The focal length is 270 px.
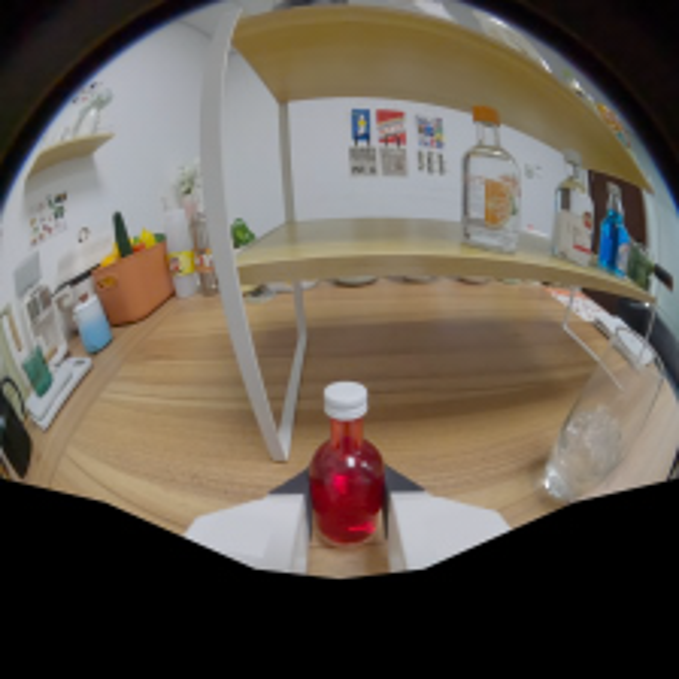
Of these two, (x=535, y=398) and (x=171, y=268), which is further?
(x=171, y=268)

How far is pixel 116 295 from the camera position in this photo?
41.1cm

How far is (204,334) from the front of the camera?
1.291ft

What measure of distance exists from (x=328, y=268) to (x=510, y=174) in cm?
11.8

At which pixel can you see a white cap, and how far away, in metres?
[347,401], 0.096 metres

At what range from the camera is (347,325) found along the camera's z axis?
1.290 feet

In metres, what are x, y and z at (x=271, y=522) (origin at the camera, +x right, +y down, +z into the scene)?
(-0.023, 0.061, 0.071)

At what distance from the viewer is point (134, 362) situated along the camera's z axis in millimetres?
331

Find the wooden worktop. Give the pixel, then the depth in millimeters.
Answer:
(441, 365), 299 millimeters

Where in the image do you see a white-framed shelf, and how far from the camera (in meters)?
[441,250], 0.123 meters

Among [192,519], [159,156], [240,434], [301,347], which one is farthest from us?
[159,156]

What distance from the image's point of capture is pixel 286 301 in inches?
19.35

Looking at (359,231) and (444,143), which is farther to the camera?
(444,143)

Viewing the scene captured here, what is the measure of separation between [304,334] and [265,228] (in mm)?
1712

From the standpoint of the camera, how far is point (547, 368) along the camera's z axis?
272mm

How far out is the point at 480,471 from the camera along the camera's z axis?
0.568 ft

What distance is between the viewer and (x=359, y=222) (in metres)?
0.24

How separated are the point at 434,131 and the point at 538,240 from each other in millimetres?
1901

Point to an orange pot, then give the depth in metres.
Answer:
[134, 283], 0.422 metres

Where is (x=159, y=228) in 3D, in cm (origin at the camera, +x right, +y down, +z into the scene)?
(-84.4, -52.7, 93.7)

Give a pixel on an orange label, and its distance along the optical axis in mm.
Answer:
(492,186), 107 mm

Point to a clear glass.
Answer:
(583, 450)

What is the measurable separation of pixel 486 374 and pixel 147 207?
1311 millimetres
